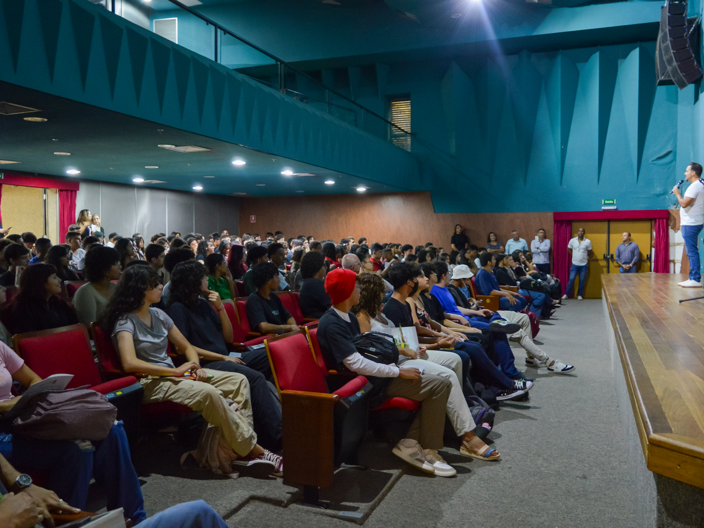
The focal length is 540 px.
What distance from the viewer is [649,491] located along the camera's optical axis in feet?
7.03

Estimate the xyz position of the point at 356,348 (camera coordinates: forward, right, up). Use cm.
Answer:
(317, 3, -49)

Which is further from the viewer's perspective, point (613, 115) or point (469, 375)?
point (613, 115)

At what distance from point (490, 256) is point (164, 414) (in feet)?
17.5

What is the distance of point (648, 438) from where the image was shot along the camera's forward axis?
6.61ft

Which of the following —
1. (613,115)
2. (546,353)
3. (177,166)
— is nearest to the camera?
(546,353)

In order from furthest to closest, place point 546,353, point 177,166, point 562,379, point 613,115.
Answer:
1. point 613,115
2. point 177,166
3. point 546,353
4. point 562,379

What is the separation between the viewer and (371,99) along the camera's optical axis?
600 inches

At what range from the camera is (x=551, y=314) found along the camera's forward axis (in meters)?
10.4

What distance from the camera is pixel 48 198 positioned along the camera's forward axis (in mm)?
11537

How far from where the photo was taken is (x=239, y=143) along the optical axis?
23.8 ft

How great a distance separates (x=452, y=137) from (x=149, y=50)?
10042mm

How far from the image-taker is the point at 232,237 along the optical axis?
14.8 m

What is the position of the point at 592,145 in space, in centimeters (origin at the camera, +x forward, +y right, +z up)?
(1319, 587, 290)

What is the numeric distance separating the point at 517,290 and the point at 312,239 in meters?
6.60

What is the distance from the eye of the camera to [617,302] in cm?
618

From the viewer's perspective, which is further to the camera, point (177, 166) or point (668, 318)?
point (177, 166)

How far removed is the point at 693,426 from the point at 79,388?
2573mm

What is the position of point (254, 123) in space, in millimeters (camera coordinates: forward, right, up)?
(7560, -1366, 1964)

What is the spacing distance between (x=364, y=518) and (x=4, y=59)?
4136mm

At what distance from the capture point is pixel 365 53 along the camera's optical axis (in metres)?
13.8

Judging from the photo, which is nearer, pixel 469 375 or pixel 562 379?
pixel 469 375

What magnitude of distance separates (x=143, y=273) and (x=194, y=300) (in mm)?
483
